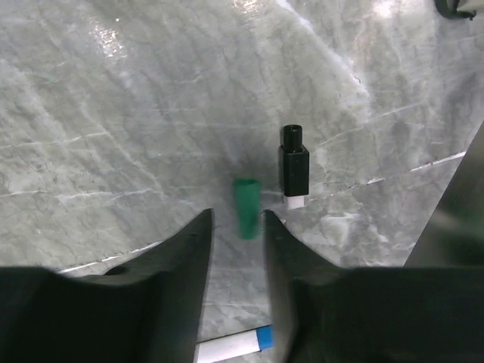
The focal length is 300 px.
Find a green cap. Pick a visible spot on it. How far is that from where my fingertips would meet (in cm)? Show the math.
Where the fingertips would meet: at (236, 216), depth ~ 14.9 cm
Green cap: at (247, 188), depth ~ 14.7 cm
Ahead = object depth - fingertip depth = 14.7 - 14.9 = -0.2 cm
Right of the fingertips ~ 0.5 cm
Down from the fingertips ~ -1.4 cm
Distance = sqrt(ahead**2 + right**2 + down**2) = sqrt((-0.2)**2 + 0.5**2 + (-1.4)**2) = 1.5 cm
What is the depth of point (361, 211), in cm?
16.9
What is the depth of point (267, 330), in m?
0.198
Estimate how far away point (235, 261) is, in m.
0.175
